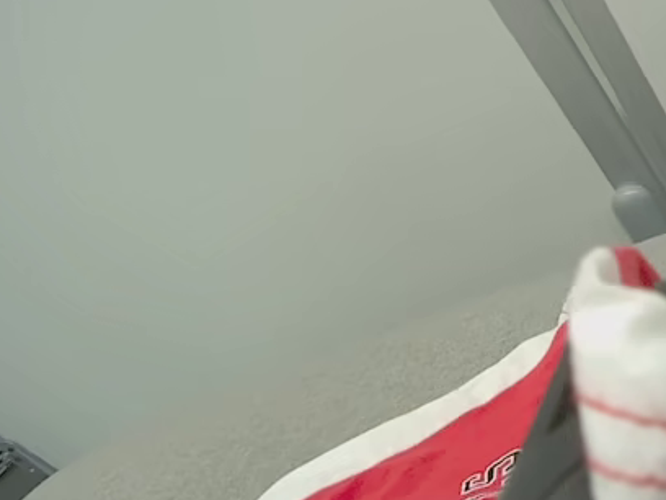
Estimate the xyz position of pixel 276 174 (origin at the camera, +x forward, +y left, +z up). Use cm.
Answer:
(81.2, 4.8, 7.1)

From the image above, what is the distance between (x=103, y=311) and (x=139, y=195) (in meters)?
0.200

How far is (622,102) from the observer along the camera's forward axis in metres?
0.629

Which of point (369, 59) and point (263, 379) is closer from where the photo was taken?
point (263, 379)

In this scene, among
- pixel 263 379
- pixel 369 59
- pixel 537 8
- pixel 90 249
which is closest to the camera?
pixel 263 379

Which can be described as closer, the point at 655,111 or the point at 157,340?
the point at 655,111

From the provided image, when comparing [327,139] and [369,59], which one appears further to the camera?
[327,139]

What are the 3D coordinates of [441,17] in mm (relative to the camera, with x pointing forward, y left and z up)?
(646, -82, 184)

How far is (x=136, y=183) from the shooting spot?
2.907 ft

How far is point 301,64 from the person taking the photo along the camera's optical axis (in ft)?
2.374

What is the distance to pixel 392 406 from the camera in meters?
0.416

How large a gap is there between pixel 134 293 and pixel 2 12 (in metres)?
0.322

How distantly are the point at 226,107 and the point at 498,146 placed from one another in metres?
0.246

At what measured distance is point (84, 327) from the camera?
42.10 inches

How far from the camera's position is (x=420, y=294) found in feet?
2.783

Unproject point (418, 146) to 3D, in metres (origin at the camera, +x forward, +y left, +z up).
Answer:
(0.732, -0.074, 0.092)

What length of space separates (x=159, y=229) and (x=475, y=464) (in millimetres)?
661

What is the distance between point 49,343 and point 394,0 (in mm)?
663

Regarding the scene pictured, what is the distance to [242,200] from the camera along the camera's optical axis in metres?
0.850

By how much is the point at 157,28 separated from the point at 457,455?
547 millimetres

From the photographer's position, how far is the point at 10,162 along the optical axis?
92.8cm

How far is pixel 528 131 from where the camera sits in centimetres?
67.9

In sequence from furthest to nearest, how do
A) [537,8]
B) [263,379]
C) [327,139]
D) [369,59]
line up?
[327,139] > [369,59] > [537,8] > [263,379]
